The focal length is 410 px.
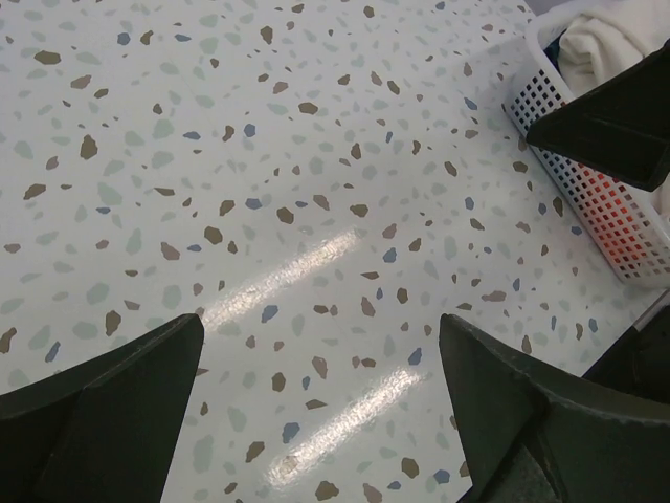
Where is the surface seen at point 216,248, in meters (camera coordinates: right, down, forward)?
(-0.115, -0.005, 0.373)

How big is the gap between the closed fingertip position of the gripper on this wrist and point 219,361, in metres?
0.23

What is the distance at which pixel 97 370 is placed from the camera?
90 mm

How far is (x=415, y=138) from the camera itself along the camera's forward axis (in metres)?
0.47

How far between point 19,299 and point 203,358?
0.495ft

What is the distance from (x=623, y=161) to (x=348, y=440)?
29.2 centimetres

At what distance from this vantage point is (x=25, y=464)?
6.4cm

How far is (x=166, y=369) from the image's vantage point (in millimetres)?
116

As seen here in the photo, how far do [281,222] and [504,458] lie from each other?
330mm

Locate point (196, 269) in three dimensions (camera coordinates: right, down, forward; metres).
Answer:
(-0.130, 0.013, 0.363)

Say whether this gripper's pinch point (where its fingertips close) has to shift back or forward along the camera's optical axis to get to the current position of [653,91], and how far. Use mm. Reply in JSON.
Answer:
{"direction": "forward", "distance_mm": 47}

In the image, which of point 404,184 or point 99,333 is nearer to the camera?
point 99,333

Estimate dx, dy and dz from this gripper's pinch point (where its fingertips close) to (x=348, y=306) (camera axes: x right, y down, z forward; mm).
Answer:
(14, 25, 242)

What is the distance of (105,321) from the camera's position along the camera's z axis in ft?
1.09

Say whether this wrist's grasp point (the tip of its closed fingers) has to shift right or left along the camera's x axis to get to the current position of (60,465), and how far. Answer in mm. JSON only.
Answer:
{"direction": "left", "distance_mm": 42}

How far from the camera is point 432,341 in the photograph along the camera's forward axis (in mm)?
403

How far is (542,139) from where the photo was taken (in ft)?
0.80

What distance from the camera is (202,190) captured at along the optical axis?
0.39 meters

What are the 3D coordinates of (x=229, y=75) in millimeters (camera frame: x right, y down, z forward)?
(-119, -189, 429)

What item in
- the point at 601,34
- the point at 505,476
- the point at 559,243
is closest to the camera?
the point at 505,476

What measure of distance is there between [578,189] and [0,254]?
573 mm

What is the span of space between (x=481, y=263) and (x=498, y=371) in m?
0.37

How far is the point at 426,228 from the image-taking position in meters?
0.44

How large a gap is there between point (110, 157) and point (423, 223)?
0.31 metres

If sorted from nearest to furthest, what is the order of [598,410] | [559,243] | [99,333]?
[598,410]
[99,333]
[559,243]

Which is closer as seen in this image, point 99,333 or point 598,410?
point 598,410

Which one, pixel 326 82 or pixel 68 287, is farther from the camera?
pixel 326 82
